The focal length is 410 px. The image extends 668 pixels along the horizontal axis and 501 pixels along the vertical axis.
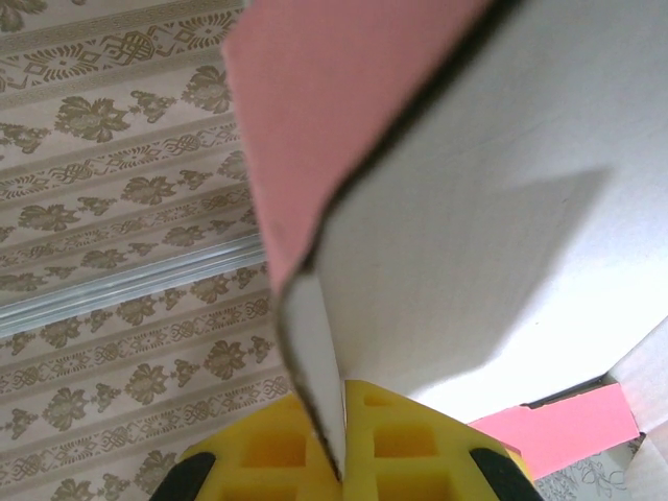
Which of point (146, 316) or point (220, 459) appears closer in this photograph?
point (220, 459)

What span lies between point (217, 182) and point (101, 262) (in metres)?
0.268

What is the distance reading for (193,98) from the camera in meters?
0.447

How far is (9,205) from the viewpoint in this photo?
0.503 meters

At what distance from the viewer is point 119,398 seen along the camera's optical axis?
678 mm

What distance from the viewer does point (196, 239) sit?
2.340 ft

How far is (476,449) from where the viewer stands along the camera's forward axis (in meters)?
0.063

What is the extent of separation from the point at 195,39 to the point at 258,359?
50.2 centimetres

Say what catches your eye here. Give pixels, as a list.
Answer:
- paper box (470, 209)

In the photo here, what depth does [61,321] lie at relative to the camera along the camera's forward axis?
72.8 centimetres

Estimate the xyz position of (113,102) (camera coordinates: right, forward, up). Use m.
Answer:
(-0.233, 0.420, 0.154)

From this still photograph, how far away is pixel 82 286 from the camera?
718 millimetres

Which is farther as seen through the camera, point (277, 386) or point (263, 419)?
point (277, 386)

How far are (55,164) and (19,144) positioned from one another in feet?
0.140

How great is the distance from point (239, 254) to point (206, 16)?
0.452m

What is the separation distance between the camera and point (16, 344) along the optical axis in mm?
712

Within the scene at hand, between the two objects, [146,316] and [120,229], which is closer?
[120,229]

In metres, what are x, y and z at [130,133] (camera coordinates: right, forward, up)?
(-0.237, 0.464, 0.134)
